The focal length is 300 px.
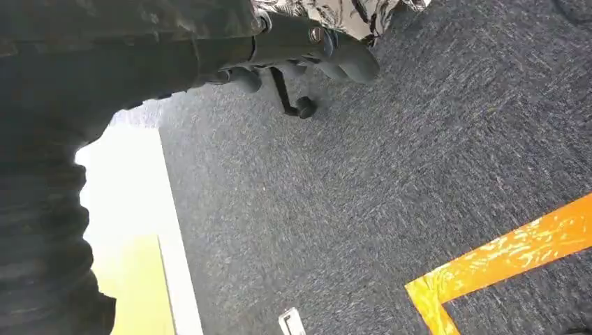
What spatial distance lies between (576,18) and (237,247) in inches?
44.78

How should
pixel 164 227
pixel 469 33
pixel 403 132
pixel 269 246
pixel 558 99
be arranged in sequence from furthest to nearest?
1. pixel 164 227
2. pixel 269 246
3. pixel 403 132
4. pixel 469 33
5. pixel 558 99

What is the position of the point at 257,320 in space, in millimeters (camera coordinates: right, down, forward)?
(-160, 553, 1083)

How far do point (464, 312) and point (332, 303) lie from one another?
0.350 m

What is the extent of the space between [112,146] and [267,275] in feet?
5.146

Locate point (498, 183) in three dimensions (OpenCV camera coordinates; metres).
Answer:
(0.313, 0.024, 0.469)

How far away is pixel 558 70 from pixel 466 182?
0.662 feet

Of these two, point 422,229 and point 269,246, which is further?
point 269,246

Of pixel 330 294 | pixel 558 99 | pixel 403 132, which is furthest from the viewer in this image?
pixel 330 294

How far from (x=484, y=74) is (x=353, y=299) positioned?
55.6 centimetres

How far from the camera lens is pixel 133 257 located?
1635 mm

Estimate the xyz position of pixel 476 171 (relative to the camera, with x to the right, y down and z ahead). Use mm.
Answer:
(292, 4, 495)

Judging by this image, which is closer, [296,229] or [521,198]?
[521,198]

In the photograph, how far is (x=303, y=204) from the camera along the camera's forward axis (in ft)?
2.819

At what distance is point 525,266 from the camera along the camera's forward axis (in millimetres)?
443

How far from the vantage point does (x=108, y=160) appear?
189.8 cm

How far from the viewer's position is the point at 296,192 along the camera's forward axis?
885 millimetres

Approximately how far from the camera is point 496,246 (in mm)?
473

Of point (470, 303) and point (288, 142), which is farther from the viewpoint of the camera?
point (288, 142)

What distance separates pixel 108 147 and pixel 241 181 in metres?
1.317

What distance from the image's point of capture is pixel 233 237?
1215 millimetres

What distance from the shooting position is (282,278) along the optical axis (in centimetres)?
95.8

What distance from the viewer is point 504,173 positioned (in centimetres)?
46.2
